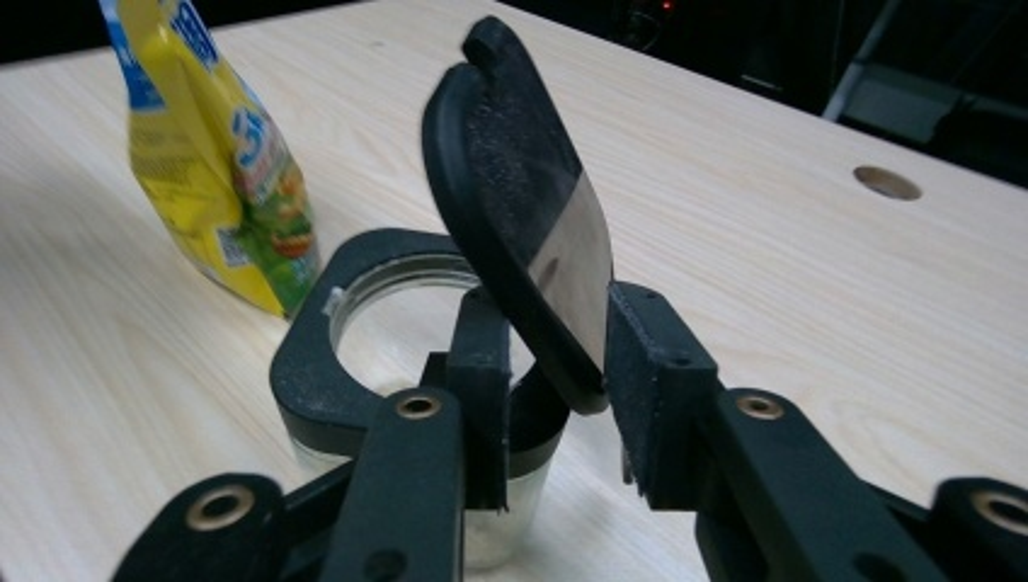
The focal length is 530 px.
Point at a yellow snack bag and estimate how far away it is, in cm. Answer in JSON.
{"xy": [216, 170], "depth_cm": 18.6}
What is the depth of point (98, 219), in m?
0.280
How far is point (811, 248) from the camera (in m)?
0.330
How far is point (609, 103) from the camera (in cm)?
45.8
